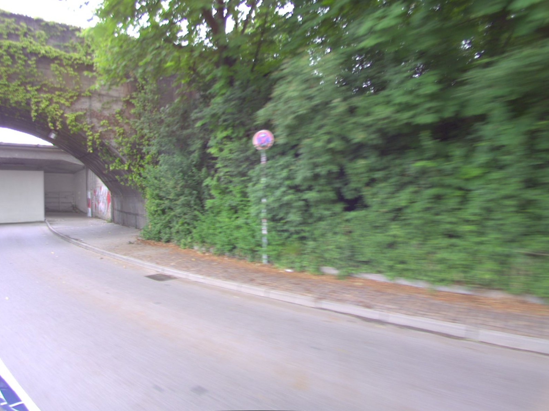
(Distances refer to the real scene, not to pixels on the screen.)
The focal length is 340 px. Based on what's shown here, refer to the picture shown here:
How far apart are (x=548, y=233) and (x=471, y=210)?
94 centimetres

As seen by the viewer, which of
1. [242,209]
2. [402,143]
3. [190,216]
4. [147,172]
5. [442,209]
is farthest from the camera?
[147,172]

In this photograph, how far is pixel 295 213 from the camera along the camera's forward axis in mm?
7192

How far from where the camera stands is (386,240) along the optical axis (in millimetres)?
5847

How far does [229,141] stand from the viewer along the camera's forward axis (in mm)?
9657

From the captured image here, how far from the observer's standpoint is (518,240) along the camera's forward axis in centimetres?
489

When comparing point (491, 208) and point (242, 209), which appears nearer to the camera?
point (491, 208)

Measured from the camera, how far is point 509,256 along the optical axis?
4.86m

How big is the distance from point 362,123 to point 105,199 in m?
23.6

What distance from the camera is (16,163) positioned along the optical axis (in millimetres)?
27501

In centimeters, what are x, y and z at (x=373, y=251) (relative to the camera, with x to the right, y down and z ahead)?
(170, 77, 600)

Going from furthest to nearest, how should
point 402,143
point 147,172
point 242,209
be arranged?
point 147,172, point 242,209, point 402,143

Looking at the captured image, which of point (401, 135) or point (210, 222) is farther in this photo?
point (210, 222)

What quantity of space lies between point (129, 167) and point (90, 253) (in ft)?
14.3

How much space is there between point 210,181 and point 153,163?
5.88 m

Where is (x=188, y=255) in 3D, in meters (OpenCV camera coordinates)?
(-2.43, 1.38, 9.53)

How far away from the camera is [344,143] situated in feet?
19.7

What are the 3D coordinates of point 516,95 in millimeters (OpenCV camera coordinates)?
(3074, -1364, 4498)

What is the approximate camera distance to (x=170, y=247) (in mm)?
11037

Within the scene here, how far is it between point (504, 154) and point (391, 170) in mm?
1648

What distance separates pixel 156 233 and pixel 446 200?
31.5 ft

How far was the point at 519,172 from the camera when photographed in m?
4.81

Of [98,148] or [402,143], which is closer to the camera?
[402,143]
